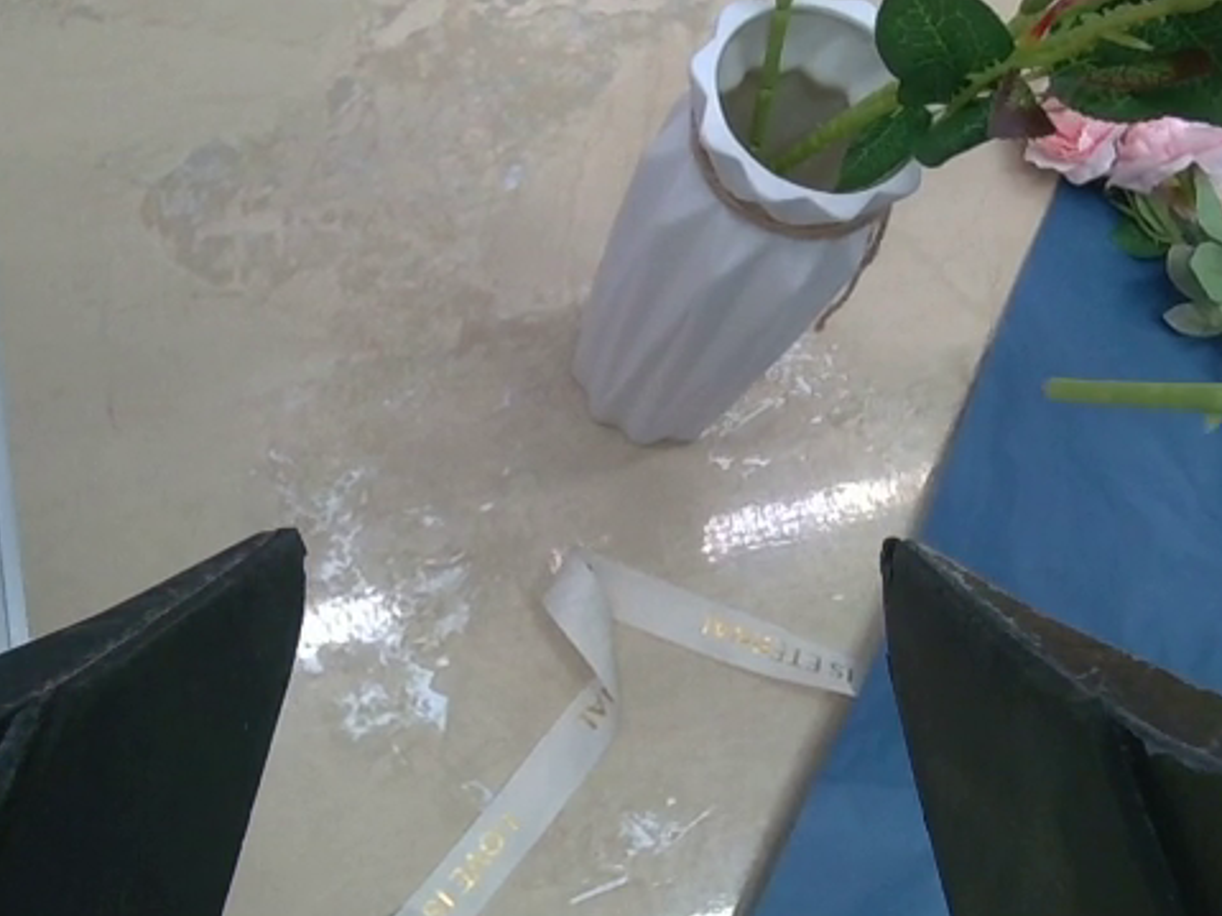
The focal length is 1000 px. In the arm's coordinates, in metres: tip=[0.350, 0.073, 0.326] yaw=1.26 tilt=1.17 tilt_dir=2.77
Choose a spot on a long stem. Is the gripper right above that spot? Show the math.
Long stem: pixel (766, 103)
Spot straight below the gripper: (525, 668)
Gap right in the picture ≈ 0.060 m
Gap up in the picture ≈ 0.153 m
Picture right, in the arm's axes = (cos(yaw), sin(yaw)) = (cos(1.26), sin(1.26)) = (0.306, 0.952)
Picture up, in the arm's axes = (-sin(yaw), cos(yaw)) = (-0.952, 0.306)
Move = gap right · picture right + gap up · picture up = 0.060 · (0.306, 0.952) + 0.153 · (-0.952, 0.306) = (-0.127, 0.104) m
New position = tip + move = (0.350, 0.073) + (-0.127, 0.104) = (0.223, 0.177) m
Length of the move = √((-0.127)² + 0.104²) = 0.164 m
Lined up (within 0.02 m)? 0.164 ≥ 0.02, so no
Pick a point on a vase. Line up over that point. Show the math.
Vase: pixel (725, 261)
Spot straight below the gripper: (525, 668)
Gap right in the picture ≈ 0.050 m
Gap up in the picture ≈ 0.106 m
Picture right, in the arm's axes = (cos(yaw), sin(yaw)) = (cos(1.26), sin(1.26)) = (0.306, 0.952)
Picture up, in the arm's axes = (-sin(yaw), cos(yaw)) = (-0.952, 0.306)
Move = gap right · picture right + gap up · picture up = 0.050 · (0.306, 0.952) + 0.106 · (-0.952, 0.306) = (-0.086, 0.080) m
New position = tip + move = (0.350, 0.073) + (-0.086, 0.080) = (0.264, 0.153) m
Length of the move = √((-0.086)² + 0.080²) = 0.117 m
Lined up before the move (within 0.02 m)? 0.117 ≥ 0.02, so no
